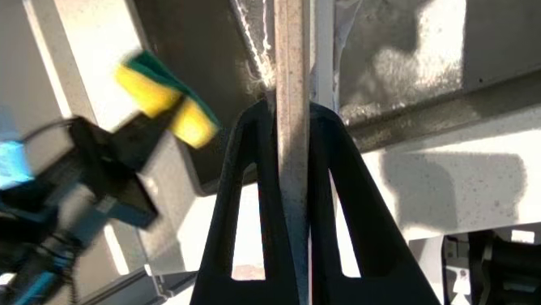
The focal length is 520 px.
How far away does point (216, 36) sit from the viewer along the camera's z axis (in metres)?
0.828

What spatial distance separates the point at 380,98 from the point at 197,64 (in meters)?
0.276

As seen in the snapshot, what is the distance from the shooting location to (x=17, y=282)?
396mm

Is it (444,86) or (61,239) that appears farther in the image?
(444,86)

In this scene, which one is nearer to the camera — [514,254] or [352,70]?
[352,70]

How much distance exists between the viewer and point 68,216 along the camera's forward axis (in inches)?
15.98

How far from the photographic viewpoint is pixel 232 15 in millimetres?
861

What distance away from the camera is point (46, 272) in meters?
0.406

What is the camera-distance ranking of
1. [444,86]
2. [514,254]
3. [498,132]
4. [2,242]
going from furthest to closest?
[514,254] > [444,86] > [498,132] > [2,242]

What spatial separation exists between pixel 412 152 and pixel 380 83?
18.4 cm

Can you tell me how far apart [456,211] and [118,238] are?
0.539 meters

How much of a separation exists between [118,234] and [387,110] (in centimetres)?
47.3

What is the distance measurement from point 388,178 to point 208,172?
290 millimetres

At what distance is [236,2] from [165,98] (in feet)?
1.571

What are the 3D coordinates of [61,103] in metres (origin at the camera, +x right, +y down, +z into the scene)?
(-0.343, -0.081, 0.831)

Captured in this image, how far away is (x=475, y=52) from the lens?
0.644m

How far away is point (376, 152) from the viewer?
605 mm

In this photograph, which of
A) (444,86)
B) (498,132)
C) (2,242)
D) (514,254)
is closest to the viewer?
(2,242)

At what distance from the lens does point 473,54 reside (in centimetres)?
64.7

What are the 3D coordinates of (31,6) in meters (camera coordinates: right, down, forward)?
(-0.388, -0.238, 0.811)

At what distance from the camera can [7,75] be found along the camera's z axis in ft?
2.547

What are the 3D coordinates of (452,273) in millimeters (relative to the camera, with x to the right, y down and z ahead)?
(429, 286, 1267)

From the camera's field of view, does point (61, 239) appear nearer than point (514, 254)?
Yes
